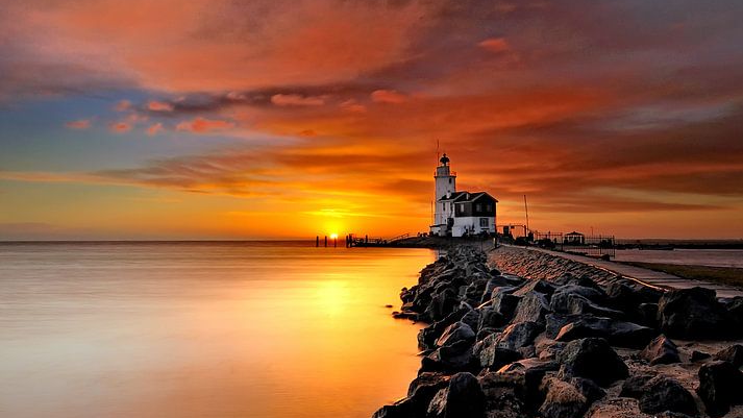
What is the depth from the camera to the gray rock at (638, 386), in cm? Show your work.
Opposite edges: (620, 396), (656, 375)
Physical size across the line of sight ≈ 43.2 cm
Apparent size = √((656 - 620)² + (396 - 375)²) = 42 px
Focal length ≈ 610 px
Depth = focal length · physical size / apparent size = 610 · 43.2 / 42 = 627.4 cm
